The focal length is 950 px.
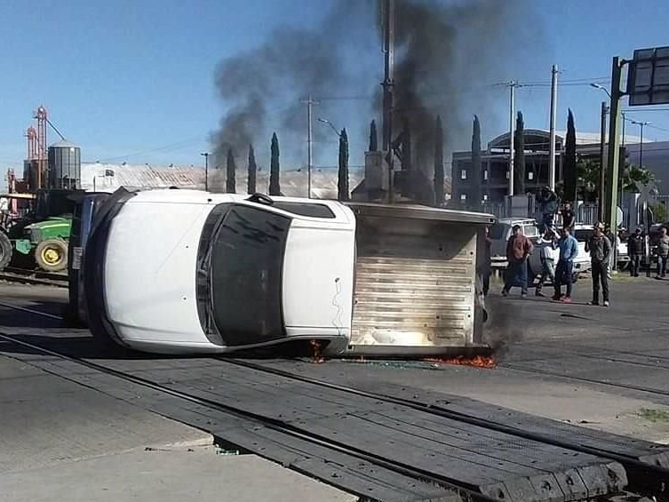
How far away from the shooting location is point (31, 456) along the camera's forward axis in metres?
6.28

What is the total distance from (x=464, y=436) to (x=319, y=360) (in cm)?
385

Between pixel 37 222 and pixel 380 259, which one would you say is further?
pixel 37 222

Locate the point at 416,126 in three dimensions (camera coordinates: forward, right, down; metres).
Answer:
(15.61, 1.35, -2.05)

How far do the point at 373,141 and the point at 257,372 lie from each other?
25.7 feet

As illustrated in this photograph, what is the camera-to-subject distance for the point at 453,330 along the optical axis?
10.9 metres

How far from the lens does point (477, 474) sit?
18.8ft

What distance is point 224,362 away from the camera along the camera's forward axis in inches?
403

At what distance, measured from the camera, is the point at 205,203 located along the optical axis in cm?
1004

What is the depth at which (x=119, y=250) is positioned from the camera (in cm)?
979

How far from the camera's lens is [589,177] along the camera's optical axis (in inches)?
2356

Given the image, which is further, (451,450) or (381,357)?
(381,357)

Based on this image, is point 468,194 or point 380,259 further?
point 468,194

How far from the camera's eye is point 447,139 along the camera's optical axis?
15.7 meters

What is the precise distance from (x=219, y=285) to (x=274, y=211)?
971 millimetres

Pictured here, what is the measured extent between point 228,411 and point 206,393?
0.86 m

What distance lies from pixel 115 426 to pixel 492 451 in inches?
111

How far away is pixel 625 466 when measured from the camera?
6052 mm

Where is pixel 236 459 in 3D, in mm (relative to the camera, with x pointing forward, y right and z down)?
(6138, -631, 1350)

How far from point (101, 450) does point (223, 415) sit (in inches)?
49.0

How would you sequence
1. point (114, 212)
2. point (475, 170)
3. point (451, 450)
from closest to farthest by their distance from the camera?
point (451, 450) < point (114, 212) < point (475, 170)

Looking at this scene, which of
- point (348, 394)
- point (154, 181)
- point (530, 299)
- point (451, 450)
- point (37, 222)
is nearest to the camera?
point (451, 450)

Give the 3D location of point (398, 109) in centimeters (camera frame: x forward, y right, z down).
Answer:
(1563, 106, -234)
